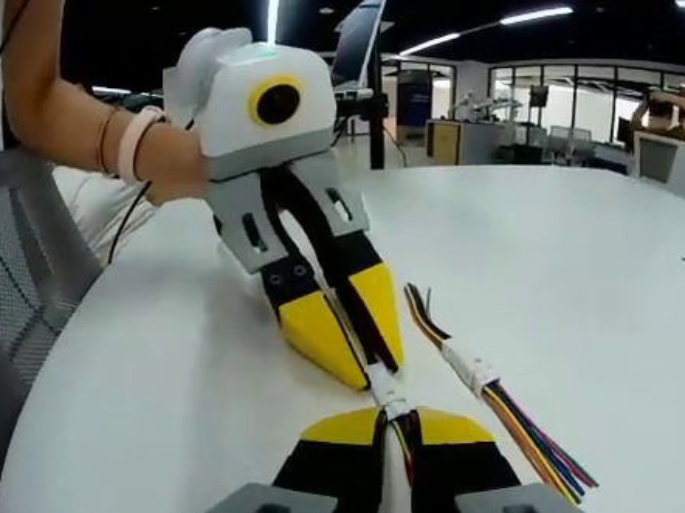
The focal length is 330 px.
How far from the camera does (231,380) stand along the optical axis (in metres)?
0.149

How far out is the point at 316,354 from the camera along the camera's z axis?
0.462 feet

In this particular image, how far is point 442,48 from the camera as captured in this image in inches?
200.96

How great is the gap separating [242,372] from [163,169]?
14.8cm

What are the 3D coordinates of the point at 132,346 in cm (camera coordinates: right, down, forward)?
(-13.8, 5.5, 17.3)

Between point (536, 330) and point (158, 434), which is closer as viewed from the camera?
point (158, 434)

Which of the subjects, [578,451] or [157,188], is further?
[157,188]

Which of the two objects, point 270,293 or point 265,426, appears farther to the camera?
point 270,293

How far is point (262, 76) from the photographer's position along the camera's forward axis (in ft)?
0.432

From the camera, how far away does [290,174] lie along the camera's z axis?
0.181m

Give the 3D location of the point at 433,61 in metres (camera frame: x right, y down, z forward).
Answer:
(1.599, -3.775, 5.258)

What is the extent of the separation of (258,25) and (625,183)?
5.374 m

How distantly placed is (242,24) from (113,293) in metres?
5.402

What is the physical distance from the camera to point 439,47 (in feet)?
16.611

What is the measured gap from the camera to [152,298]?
0.226 meters

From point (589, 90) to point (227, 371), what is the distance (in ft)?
21.070

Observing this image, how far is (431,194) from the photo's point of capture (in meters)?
0.451

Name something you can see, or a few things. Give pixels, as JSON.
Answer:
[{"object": "spare multicoloured wire harness", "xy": [492, 388]}]
